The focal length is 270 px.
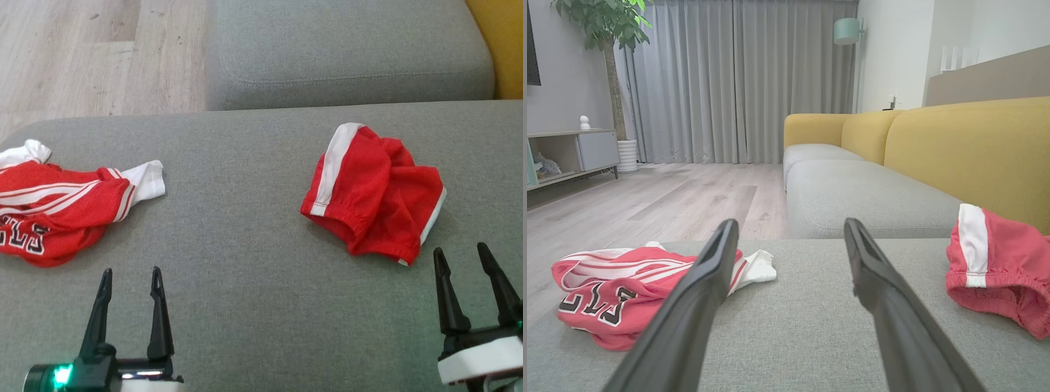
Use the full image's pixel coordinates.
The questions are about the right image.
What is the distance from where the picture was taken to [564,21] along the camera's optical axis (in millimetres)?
2414

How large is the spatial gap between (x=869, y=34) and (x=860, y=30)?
15.6 centimetres

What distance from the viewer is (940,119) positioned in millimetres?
1136

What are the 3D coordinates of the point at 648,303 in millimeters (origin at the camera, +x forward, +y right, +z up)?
(266, -144, -111)

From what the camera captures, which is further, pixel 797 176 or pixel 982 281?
pixel 797 176

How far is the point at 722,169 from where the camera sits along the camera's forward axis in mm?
3296

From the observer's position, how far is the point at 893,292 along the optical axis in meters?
0.073

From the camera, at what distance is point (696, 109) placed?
141.35 inches

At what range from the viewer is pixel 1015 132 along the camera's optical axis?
739mm

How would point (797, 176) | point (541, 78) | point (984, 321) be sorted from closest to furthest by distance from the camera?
1. point (984, 321)
2. point (797, 176)
3. point (541, 78)

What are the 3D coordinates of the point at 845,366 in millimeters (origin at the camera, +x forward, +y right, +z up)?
(229, 51, -153)

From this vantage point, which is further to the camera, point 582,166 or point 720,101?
point 720,101

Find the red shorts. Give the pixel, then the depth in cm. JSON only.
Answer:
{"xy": [1024, 272], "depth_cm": 26.1}

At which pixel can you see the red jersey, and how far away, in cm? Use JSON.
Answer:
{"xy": [622, 294], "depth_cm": 26.8}

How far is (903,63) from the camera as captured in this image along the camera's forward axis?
6.920ft

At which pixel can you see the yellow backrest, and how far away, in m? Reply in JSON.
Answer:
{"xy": [1014, 157], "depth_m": 0.731}

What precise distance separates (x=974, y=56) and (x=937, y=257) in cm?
182.2

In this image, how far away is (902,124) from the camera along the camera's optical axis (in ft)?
4.857

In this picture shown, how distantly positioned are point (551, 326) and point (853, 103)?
3819 millimetres

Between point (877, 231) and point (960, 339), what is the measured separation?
422 millimetres
